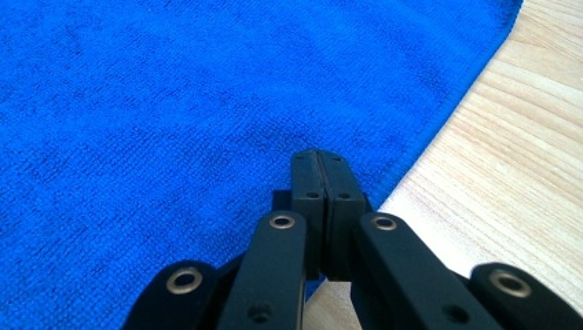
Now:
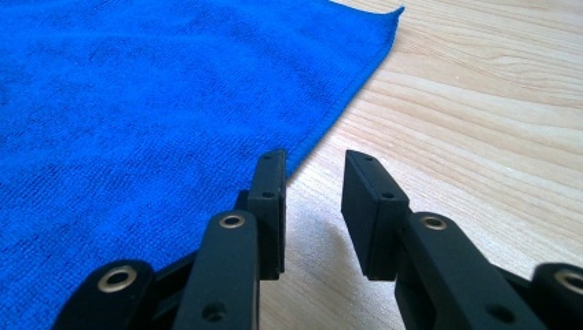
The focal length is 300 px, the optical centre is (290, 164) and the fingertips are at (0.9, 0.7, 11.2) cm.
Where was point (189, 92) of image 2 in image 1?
[282, 60]
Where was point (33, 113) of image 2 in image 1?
[110, 67]
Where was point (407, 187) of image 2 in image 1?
[527, 201]
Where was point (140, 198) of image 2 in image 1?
[242, 180]
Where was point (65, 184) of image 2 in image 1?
[157, 155]
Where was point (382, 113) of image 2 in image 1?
[497, 111]
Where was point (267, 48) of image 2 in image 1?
[369, 18]
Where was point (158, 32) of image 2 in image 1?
out of view
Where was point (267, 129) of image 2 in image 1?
[380, 115]
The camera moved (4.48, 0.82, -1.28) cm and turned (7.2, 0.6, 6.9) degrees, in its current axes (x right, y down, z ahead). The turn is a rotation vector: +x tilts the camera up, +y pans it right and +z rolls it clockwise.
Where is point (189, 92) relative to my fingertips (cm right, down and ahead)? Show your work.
Same point in image 1: (282, 60)
Lens distortion: small
Without the rotation = (282, 60) rotated by (-7.2, -0.6, -6.9) degrees = (269, 102)
Shift in x = 269 - 189 = 80 px
Pixels from centre = 269 - 290 = -21 px
Depth = (focal length * move right - pixels from centre * move ahead) / shift = (300 * 4.48 - (-21) * (-1.28)) / 80 = (1344 - 26.88) / 80 = 1317.12 / 80 = 16.5 cm
Right of the camera = (x - centre x) * depth / focal length = (189 - 290) * 16.5 / 300 = -5.6 cm
Down from the camera = (y - centre y) * depth / focal length = (92 - 164) * 16.5 / 300 = -4.0 cm
From the fingertips = (right, down, depth) - fingertips = (-5.6, -4.0, 16.5) - (0.9, 0.7, 11.2) = (-6.5, -4.7, 5.3) cm
Would closing now pinch that exact spot? no
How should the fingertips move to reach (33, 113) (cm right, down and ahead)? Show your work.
Same point in image 1: (110, 67)
Lens distortion: small
Without the rotation = (110, 67) rotated by (-7.2, -0.6, -6.9) degrees = (103, 128)
Shift in x = 103 - 33 = 70 px
Pixels from centre = 103 - 290 = -187 px
Depth = (focal length * move right - pixels from centre * move ahead) / shift = (300 * 4.48 - (-187) * (-1.28)) / 70 = (1344 - 239.36) / 70 = 1104.64 / 70 = 15.8 cm
Right of the camera ≈ -13.7 cm
Down from the camera ≈ -2.7 cm
From the fingertips = (right, down, depth) - fingertips = (-13.7, -2.7, 15.8) - (0.9, 0.7, 11.2) = (-14.6, -3.4, 4.6) cm
Would closing now pinch that exact spot? no
